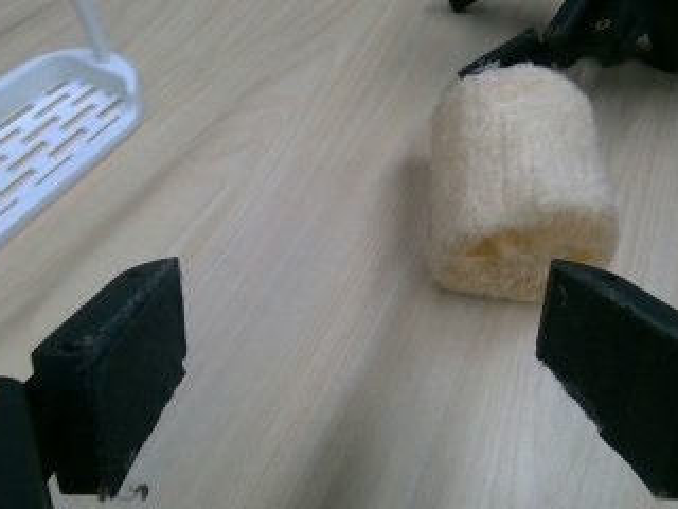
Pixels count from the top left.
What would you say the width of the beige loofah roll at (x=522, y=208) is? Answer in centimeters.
~5.6 centimeters

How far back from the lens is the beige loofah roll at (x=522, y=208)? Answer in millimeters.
~136 millimeters

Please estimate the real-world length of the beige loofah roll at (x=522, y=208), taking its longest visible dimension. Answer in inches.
~3.4 inches

